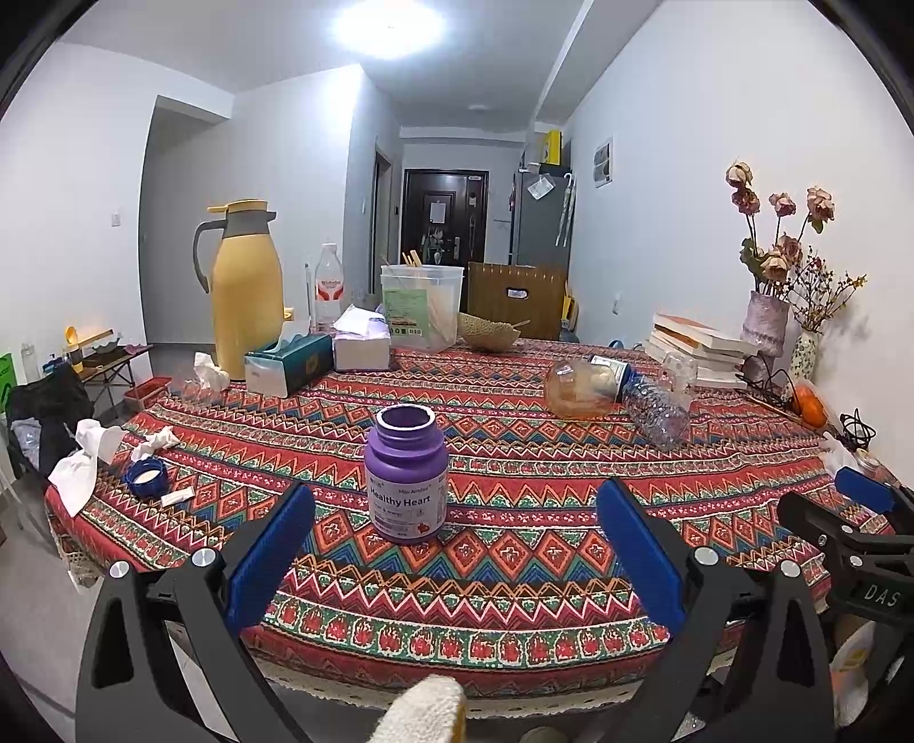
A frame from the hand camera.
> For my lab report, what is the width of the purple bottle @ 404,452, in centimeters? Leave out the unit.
5.7
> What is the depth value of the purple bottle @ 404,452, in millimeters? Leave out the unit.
227
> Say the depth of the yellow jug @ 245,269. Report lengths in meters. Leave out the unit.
0.474
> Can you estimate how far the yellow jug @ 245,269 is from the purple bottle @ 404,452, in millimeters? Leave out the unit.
453
